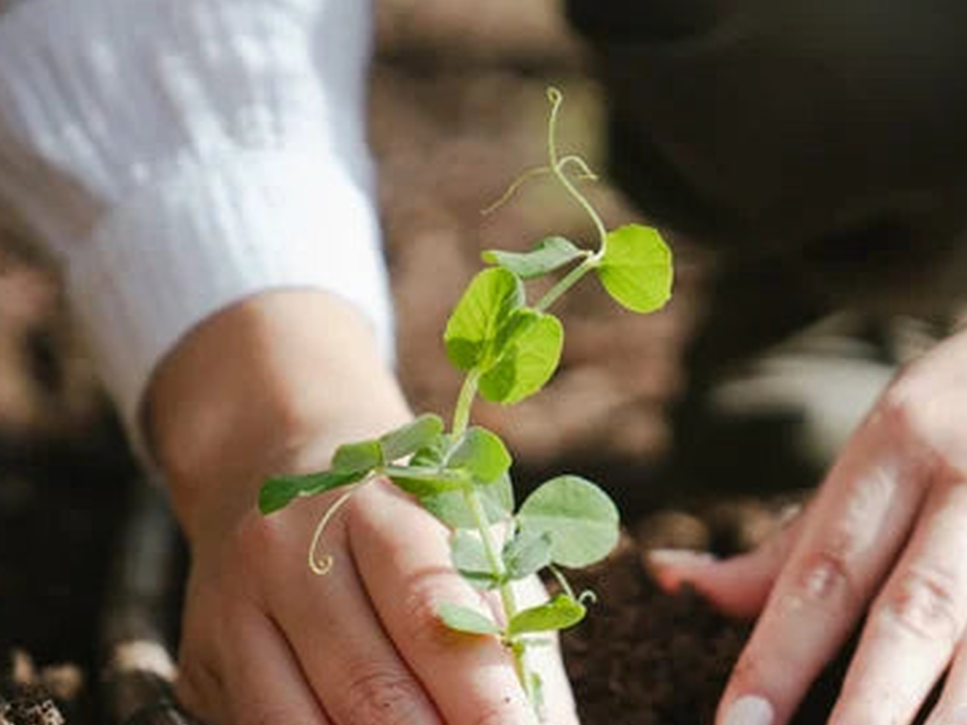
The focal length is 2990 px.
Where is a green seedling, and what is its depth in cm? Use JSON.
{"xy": [478, 454], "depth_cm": 57.8}
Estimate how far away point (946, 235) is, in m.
0.88
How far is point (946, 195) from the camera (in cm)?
86.4
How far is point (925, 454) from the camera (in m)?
0.64
